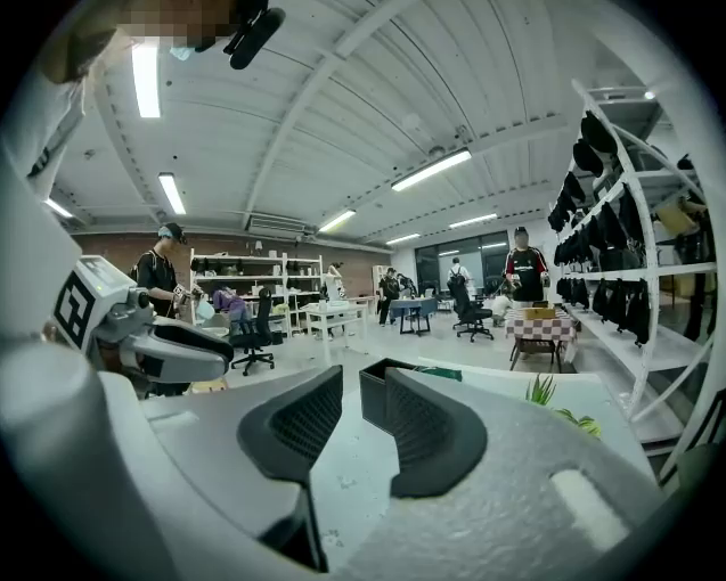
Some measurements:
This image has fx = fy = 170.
A string stretched from point column 461, row 326 to point column 347, row 130 would measure 4.09m.
In terms of distance to the camera, between point column 414, row 205 and point column 347, row 130 the larger belongs to point column 414, row 205.
Measured from the camera, point column 271, row 255 is 3.64m away.
Point column 347, row 350 appears at a camera distance of 2.83m.
